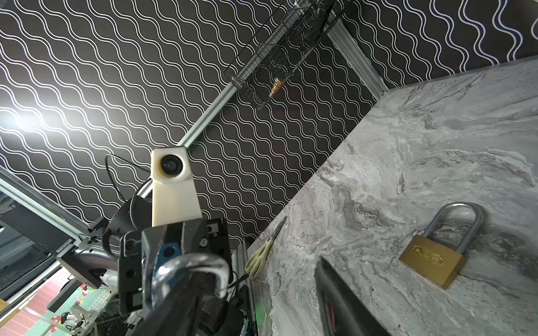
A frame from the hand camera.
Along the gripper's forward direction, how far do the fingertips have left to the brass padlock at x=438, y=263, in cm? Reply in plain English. About 9.5 centimeters, forward only.
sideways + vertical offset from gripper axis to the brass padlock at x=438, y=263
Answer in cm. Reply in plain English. Move the gripper 22.9 centimeters right and 12.5 centimeters down.
